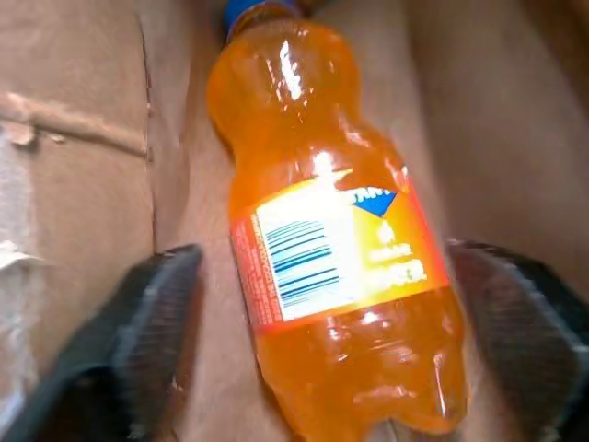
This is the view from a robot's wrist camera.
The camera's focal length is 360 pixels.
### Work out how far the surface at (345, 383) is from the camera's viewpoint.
It's about 89 millimeters away.

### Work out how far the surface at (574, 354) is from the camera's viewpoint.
It's about 62 millimeters away.

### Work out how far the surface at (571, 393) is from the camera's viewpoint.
It's about 61 millimeters away.

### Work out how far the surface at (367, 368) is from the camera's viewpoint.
It's about 88 millimeters away.

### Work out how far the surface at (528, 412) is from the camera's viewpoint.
It's about 70 millimeters away.

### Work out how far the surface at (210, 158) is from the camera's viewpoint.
It's about 128 millimeters away.

